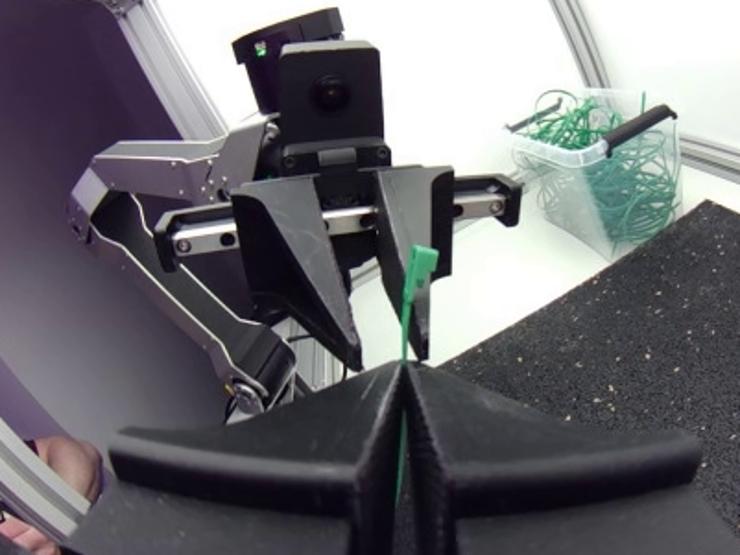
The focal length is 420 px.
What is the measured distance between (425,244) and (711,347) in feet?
1.147

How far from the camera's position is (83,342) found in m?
1.433

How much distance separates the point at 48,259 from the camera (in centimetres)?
139.8

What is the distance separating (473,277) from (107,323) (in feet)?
5.510

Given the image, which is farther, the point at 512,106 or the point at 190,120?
the point at 512,106

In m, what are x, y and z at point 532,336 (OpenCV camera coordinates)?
(0.186, 0.070, 0.457)

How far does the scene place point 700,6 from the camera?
35.4cm

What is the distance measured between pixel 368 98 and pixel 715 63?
0.599 m

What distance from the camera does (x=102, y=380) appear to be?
4.721 ft

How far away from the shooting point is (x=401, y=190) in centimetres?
15.1

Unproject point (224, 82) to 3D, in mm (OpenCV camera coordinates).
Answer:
(-276, -354, 680)

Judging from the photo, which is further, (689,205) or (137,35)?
(137,35)

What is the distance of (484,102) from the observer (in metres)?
0.740

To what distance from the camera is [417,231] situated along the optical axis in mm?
134

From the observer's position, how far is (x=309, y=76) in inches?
6.47

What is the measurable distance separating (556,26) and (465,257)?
0.517m

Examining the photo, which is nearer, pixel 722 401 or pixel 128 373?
pixel 722 401
